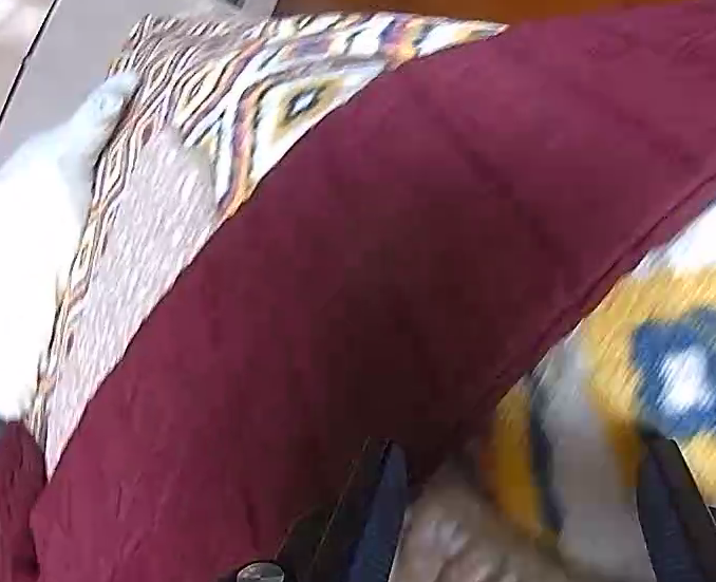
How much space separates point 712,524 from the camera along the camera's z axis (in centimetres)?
7.6

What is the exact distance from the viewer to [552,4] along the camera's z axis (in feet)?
3.52

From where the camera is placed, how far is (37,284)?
0.82 metres

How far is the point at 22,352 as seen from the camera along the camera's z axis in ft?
2.74

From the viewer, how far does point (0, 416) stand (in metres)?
0.89

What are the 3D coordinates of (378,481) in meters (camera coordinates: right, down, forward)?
(0.003, 0.031, 0.103)

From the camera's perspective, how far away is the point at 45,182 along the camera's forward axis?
802 millimetres

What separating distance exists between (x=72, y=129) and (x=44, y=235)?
143mm

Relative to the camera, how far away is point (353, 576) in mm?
84

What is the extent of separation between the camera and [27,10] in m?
1.70

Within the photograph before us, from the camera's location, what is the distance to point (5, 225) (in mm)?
785

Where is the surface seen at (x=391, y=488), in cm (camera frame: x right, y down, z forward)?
(0.5, 3.3, 10.6)

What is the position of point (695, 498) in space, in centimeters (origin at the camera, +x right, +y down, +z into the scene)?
(4.8, 3.1, 8.2)
